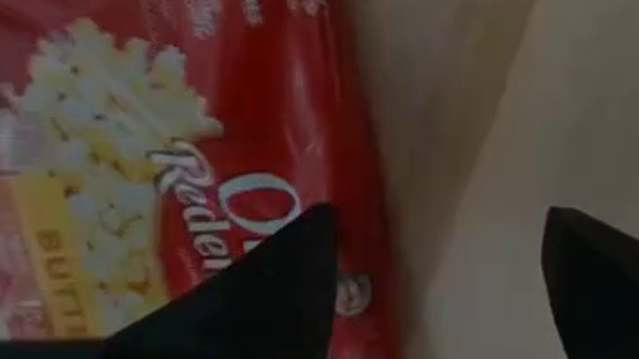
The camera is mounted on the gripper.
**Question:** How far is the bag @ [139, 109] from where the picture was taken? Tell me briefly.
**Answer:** I'd say 12.1 cm.

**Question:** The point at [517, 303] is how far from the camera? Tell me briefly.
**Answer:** I'd say 12.4 cm.

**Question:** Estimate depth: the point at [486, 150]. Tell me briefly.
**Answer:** 11.7 cm from the camera.

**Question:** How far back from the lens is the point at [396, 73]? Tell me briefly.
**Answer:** Approximately 11.9 cm.

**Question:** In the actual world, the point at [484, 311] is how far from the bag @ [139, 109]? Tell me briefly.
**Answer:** My estimate is 8.4 cm.

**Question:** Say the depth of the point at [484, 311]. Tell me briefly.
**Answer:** I'd say 12.7 cm.

